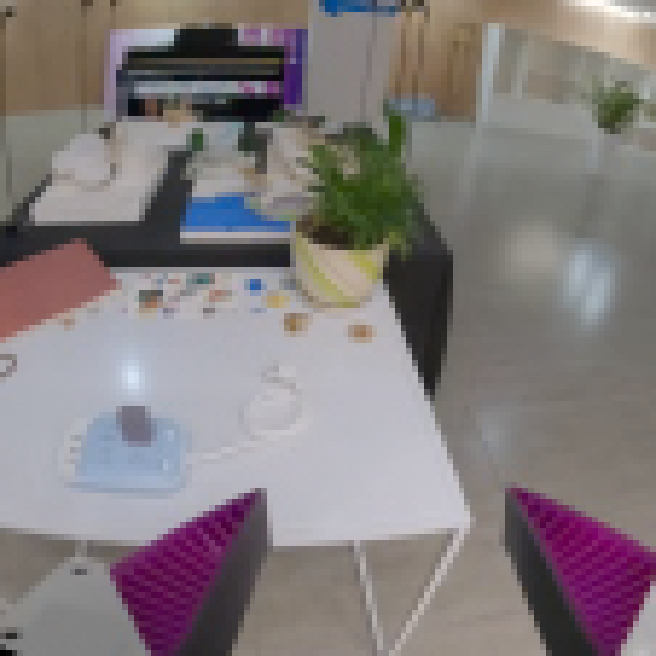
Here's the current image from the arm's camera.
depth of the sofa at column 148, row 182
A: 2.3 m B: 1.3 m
B
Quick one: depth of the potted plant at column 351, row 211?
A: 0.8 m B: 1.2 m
A
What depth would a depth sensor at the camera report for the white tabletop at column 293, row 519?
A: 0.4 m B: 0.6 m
B
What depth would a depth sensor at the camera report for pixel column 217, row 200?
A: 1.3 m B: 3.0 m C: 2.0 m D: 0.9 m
A
